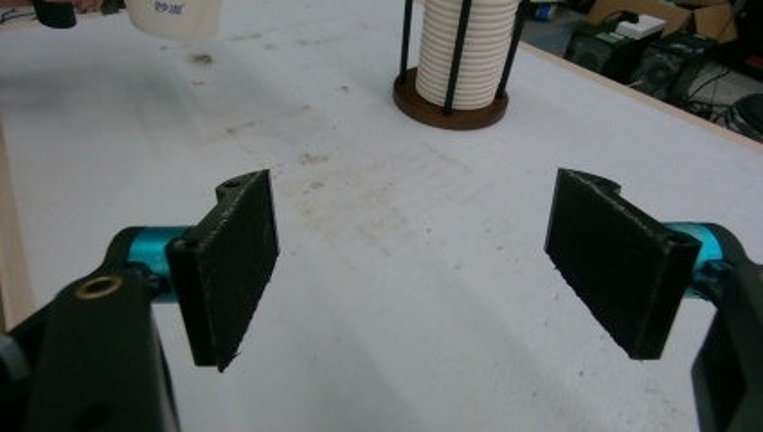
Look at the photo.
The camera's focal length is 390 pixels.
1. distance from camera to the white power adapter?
1512 mm
